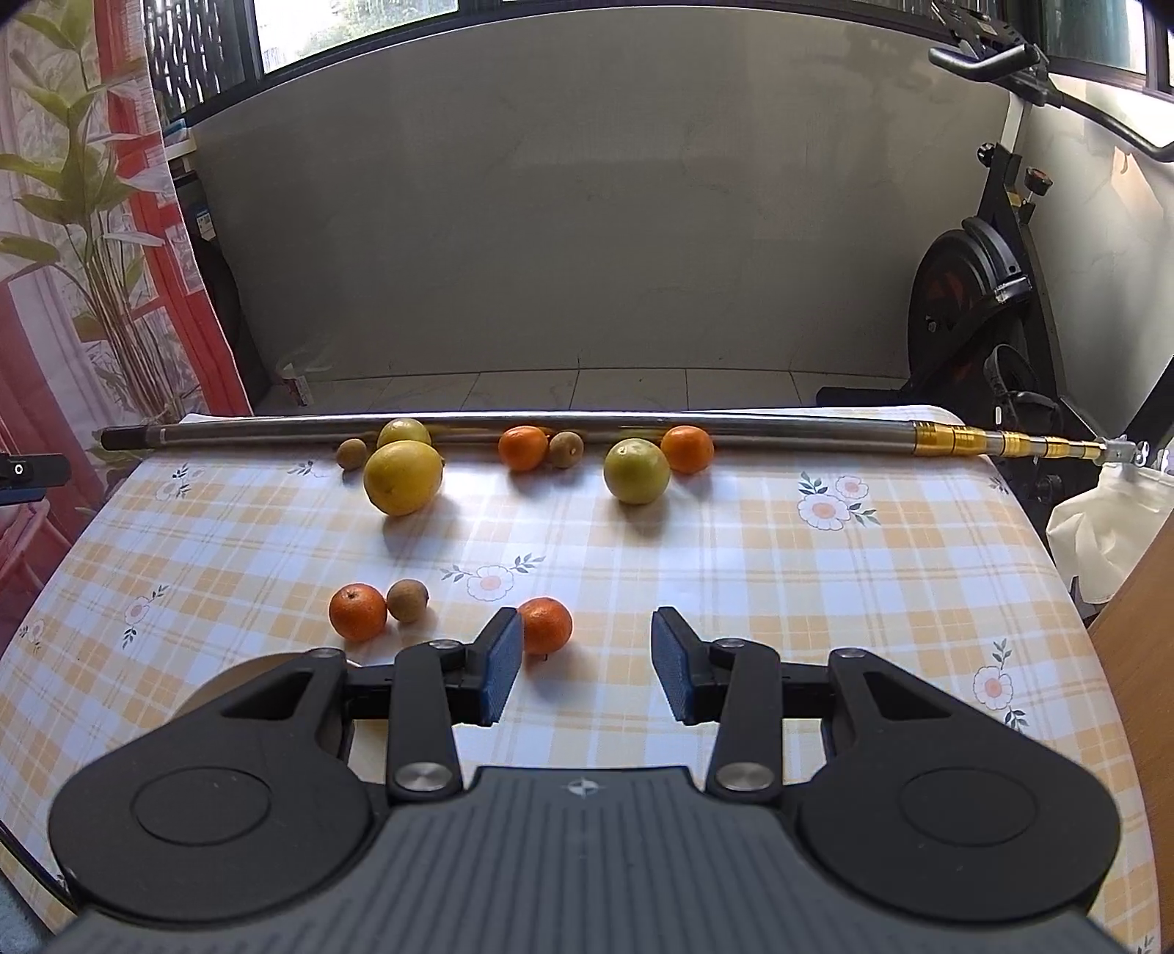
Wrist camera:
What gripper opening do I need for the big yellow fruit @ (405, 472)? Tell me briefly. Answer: Somewhere near 0.061 m.
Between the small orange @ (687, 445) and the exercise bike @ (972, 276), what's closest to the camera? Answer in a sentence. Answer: The small orange is in front.
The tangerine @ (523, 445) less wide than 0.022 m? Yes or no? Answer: no
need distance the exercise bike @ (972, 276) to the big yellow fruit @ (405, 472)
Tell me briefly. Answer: roughly 1.101 m
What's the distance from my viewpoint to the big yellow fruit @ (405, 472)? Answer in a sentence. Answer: It's about 0.384 m away.
